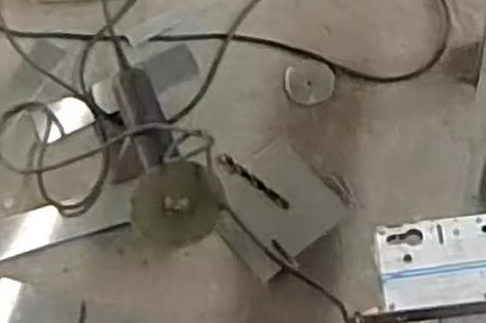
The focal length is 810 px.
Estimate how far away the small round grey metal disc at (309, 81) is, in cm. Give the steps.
Endpoints: (282, 83), (336, 83)
True span ~ 7.8 cm
Span in the image = 336 - 282 = 54 px
Distance from the camera = focal length * true span / span in the image = 810 * 7.8 / 54 = 117.0 cm
